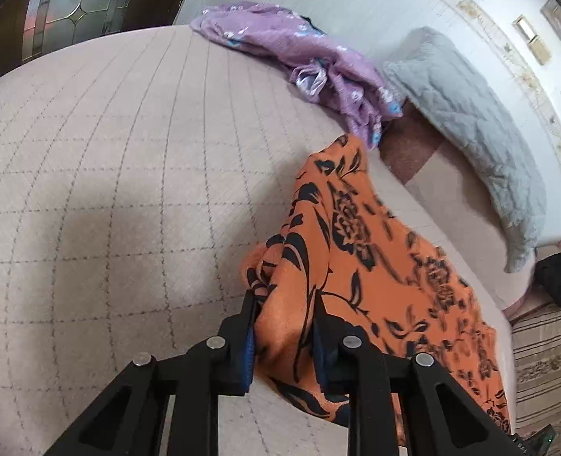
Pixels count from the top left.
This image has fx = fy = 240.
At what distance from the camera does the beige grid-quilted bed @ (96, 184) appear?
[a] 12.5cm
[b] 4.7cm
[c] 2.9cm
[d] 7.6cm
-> a
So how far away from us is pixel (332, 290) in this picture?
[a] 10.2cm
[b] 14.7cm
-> b
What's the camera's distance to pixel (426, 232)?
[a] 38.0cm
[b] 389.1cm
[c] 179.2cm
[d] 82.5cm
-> a
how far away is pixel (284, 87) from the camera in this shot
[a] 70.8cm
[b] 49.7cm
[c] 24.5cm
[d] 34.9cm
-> d
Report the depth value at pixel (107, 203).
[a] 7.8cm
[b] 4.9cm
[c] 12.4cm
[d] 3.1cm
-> c
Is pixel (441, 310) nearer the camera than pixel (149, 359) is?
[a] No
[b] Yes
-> a
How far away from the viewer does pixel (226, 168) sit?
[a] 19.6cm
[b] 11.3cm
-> a
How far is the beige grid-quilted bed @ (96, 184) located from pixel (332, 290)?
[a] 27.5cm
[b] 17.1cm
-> b
